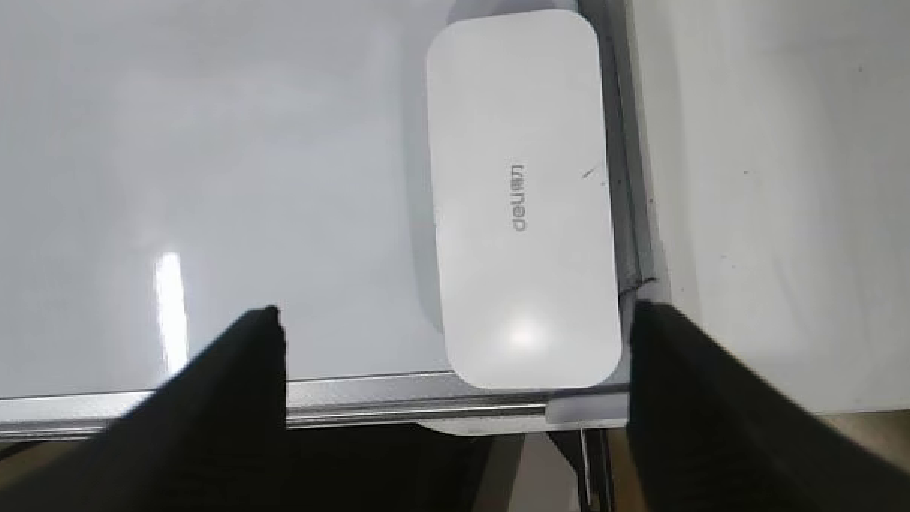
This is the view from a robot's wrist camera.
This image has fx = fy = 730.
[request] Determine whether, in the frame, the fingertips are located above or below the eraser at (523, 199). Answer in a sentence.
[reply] In the frame, the fingertips are below the eraser at (523, 199).
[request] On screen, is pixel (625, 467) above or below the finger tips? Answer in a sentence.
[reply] In the image, pixel (625, 467) is below the finger tips.
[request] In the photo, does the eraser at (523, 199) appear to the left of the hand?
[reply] no
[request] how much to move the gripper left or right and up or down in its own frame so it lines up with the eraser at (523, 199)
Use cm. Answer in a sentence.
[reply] It's 2.7 cm right and 3.5 cm down in the gripper's frame.
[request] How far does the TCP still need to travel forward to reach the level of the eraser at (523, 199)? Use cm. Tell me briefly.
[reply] Estimated 13.8 cm.
